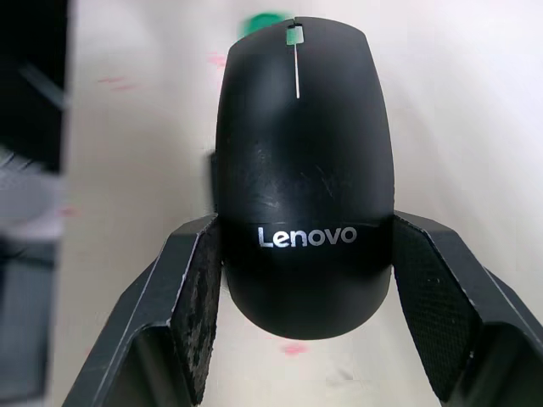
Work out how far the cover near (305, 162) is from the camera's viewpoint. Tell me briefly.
0.088 meters.
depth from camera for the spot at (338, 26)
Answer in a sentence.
The spot at (338, 26) sits about 0.106 meters away.
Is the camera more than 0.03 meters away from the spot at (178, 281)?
Yes
